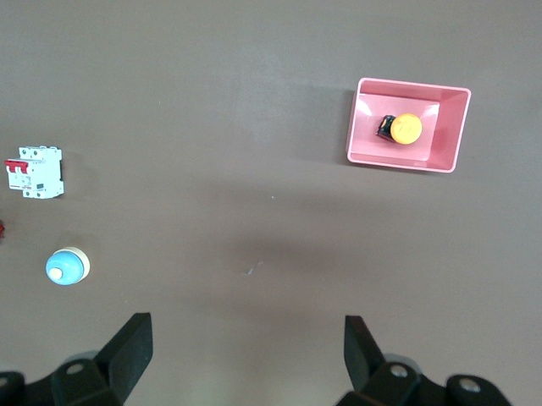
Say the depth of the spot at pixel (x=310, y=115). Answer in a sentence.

I'd say 19.6 inches.

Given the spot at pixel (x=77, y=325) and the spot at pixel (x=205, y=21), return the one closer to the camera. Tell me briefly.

Should be the spot at pixel (x=205, y=21).

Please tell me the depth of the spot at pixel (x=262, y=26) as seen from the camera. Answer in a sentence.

That's 18.7 inches.

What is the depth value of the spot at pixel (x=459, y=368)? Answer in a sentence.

The depth is 22.4 inches.

